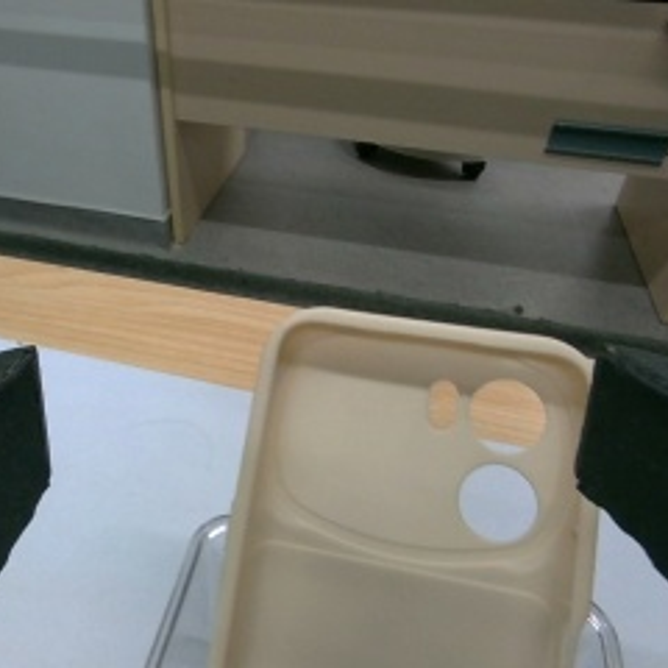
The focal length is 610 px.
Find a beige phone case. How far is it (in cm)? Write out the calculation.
Location: (396, 555)
Edges: (237, 484), (597, 524)
Size in the image = sqrt((597 - 237)**2 + (524 - 484)**2) = 362 px
Real size ~ 8.3 cm
Distance = focal length * real size / size in the image = 610 * 8.3 / 362 = 14.0 cm
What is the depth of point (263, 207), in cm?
173.7
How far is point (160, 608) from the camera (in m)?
0.210
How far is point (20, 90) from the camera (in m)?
1.377
